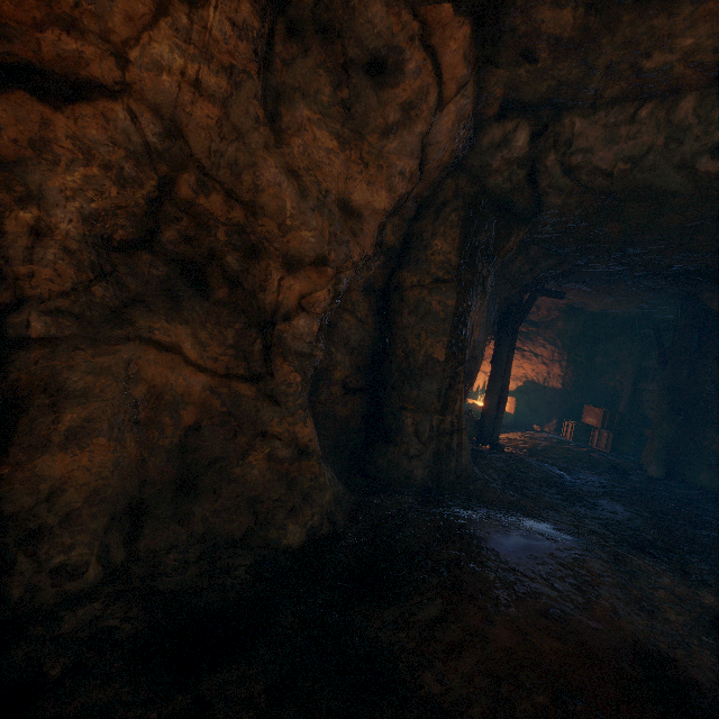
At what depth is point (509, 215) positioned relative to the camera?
19.3ft

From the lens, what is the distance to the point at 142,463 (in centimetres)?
301

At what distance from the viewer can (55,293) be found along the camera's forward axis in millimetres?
2668

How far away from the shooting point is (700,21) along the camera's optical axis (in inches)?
126

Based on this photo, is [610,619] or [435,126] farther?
[435,126]

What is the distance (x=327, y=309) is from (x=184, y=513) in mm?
2562

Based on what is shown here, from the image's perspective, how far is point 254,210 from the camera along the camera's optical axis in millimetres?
3256

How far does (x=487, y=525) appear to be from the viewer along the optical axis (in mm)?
3977

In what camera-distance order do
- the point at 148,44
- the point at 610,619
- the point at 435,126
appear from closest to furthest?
the point at 148,44, the point at 610,619, the point at 435,126

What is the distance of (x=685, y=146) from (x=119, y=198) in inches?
236

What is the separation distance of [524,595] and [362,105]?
4.59 m

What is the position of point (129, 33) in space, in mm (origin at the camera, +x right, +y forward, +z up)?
(-1470, 2301, 2089)

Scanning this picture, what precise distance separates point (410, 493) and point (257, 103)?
4.75 meters

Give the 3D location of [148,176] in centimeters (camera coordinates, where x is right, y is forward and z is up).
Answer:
(-178, 304, 154)

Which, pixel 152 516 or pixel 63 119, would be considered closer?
pixel 63 119

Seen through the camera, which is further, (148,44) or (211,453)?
(211,453)

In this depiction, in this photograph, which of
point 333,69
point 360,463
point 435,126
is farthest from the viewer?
point 360,463

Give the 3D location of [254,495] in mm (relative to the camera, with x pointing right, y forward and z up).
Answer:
(-922, 3154, -1198)

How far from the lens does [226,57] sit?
2.78 metres

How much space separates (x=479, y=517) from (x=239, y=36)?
511 centimetres

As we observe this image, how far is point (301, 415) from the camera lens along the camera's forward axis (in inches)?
148

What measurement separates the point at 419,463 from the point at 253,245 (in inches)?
147

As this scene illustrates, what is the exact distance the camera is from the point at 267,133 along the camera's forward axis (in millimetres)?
3082
